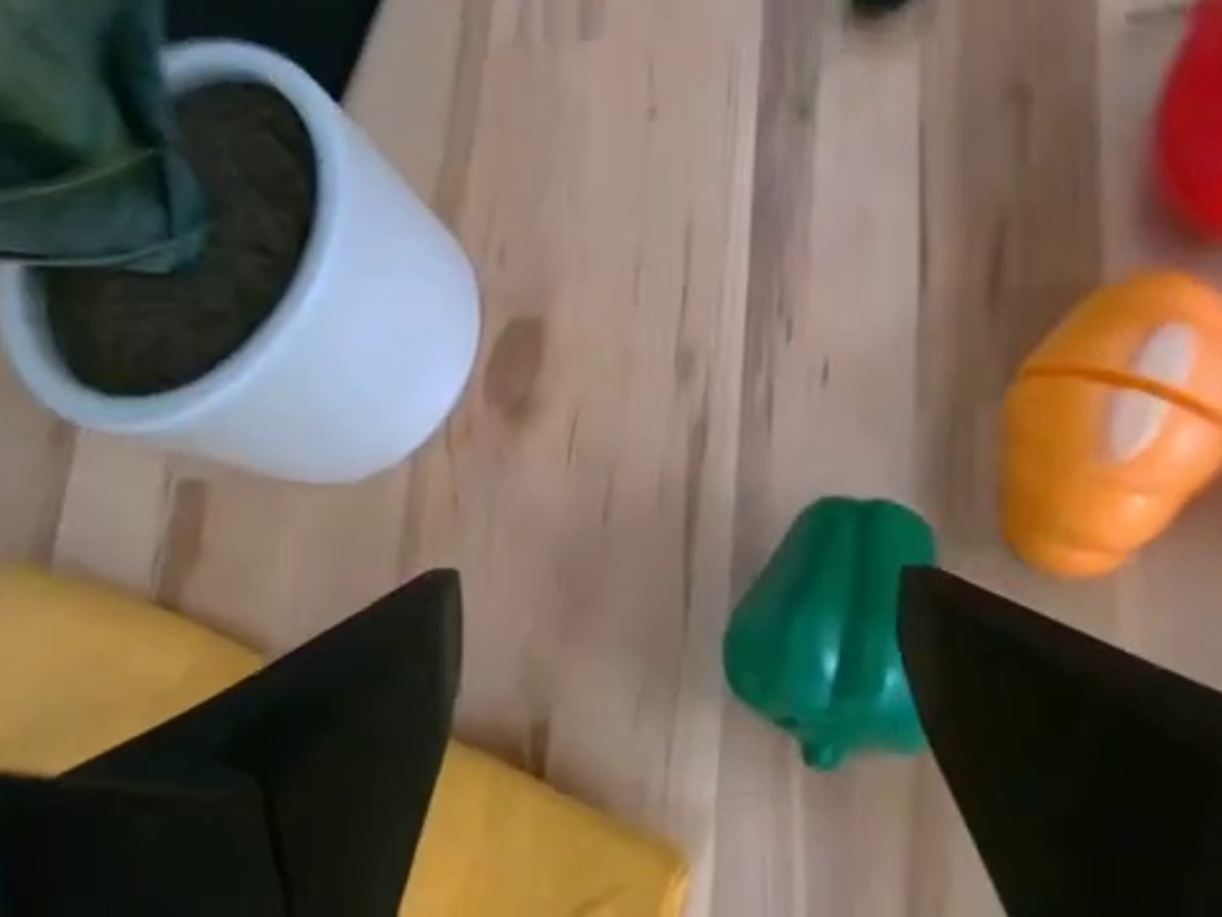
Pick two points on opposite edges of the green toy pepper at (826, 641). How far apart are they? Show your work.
Physical size ≈ 5.7 cm
Opposite edges: (818, 768), (836, 498)
Apparent size = sqrt((836 - 818)^2 + (768 - 498)^2) = 271 px
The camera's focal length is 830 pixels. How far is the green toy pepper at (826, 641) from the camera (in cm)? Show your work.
Distance from the camera = focal length * physical size / apparent size = 830 * 5.7 / 271 = 17.5 cm
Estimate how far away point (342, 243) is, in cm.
17.9
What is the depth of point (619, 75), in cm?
25.3
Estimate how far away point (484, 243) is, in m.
0.252
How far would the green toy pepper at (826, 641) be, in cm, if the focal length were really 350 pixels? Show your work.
Distance from the camera = focal length * physical size / apparent size = 350 * 5.7 / 271 = 7.4 cm
